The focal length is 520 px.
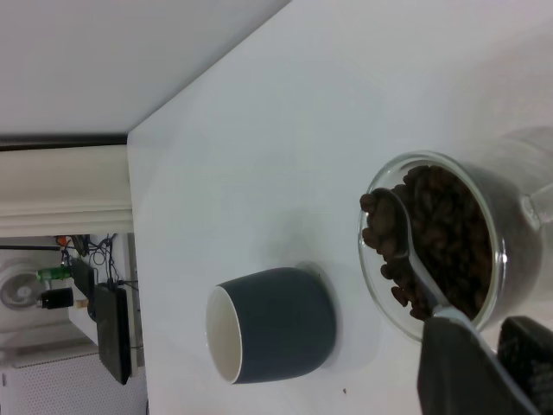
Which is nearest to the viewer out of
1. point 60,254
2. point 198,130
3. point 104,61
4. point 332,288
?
point 332,288

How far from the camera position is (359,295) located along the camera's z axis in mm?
405

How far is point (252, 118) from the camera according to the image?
0.541 m

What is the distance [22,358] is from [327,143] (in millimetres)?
2827

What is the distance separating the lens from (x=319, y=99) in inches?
17.02

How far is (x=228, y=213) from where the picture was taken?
613 millimetres

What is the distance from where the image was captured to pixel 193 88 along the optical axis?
685 mm

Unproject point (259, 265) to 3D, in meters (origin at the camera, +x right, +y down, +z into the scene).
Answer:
(-0.013, 0.057, 0.553)

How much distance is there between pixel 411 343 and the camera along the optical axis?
1.180 ft

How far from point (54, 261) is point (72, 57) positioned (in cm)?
244.8

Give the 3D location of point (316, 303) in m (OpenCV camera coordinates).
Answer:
(0.036, 0.074, 0.427)

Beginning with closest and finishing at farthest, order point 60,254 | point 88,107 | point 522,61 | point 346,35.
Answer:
1. point 522,61
2. point 346,35
3. point 88,107
4. point 60,254

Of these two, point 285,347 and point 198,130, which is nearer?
point 285,347

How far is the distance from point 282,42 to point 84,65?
0.917 ft

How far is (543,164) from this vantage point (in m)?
0.265

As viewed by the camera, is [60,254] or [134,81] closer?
[134,81]

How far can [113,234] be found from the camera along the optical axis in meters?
1.614

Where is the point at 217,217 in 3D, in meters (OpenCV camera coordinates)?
(-0.067, 0.006, 0.647)

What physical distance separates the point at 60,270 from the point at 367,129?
2.454 meters

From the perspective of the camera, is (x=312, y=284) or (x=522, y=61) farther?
(x=312, y=284)

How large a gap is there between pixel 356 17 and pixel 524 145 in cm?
16.9

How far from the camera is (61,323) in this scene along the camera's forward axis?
2978 mm

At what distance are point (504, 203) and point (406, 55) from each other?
165 millimetres
